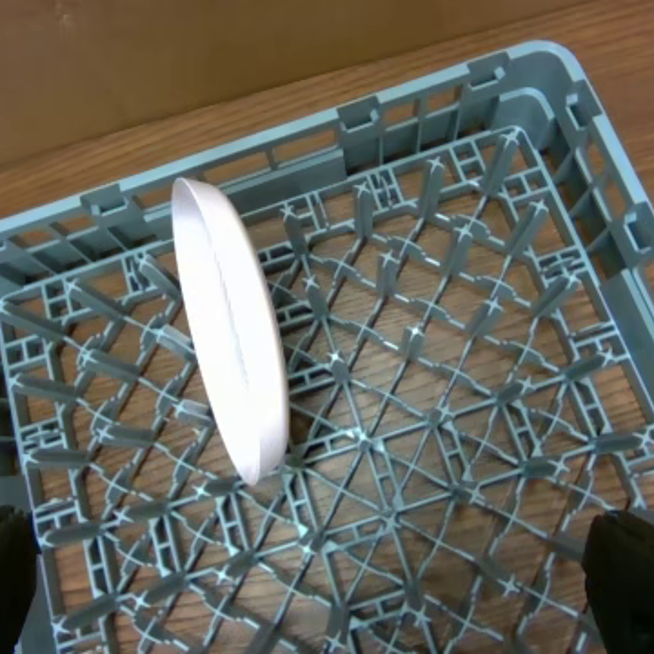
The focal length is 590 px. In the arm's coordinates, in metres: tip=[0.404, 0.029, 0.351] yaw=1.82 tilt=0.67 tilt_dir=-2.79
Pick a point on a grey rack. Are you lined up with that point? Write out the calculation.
Grey rack: at (522, 400)
Going straight down, the gripper lands at: (352, 485)
Error right in the picture ~ 0.126 m
Error up in the picture ~ 0.062 m
Picture right, in the arm's axes = (cos(yaw), sin(yaw)) = (cos(1.82), sin(1.82)) = (-0.247, 0.969)
Picture up, in the arm's axes = (-sin(yaw), cos(yaw)) = (-0.969, -0.247)
Move = error right * picture right + error up * picture up = 0.126 * (-0.247, 0.969) + 0.062 * (-0.969, -0.247) = (-0.091, 0.107) m
Target = tip + move = (0.404, 0.029) + (-0.091, 0.107) = (0.313, 0.136) m
Distance to move = sqrt((-0.091)**2 + 0.107**2) = 0.140 m
Lined up (within 0.02 m)? 0.140 >= 0.02, so no
